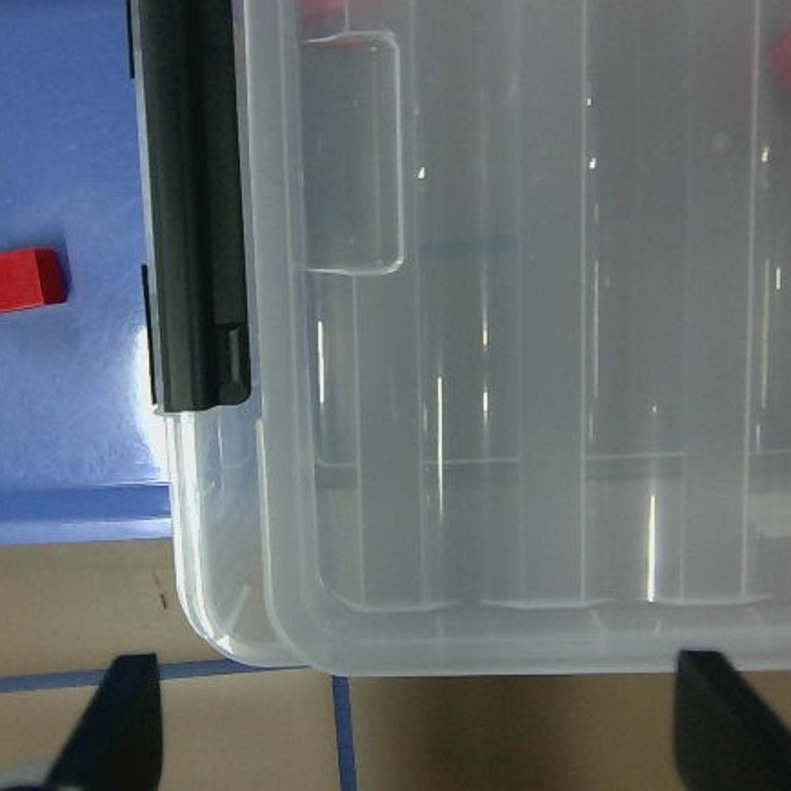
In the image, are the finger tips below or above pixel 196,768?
In the image, the finger tips are above pixel 196,768.
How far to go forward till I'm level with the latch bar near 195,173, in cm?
Something like 15.8 cm.
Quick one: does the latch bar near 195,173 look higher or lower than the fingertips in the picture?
The latch bar near 195,173 is higher in the picture.
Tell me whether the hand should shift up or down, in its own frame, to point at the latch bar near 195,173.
Go up.
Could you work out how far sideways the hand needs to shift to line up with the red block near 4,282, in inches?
Should be 8.0 in to the left.
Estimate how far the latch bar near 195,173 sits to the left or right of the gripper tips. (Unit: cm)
I'd say 7.1 cm to the left.
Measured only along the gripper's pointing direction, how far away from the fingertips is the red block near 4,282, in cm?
Approx. 30.0 cm.
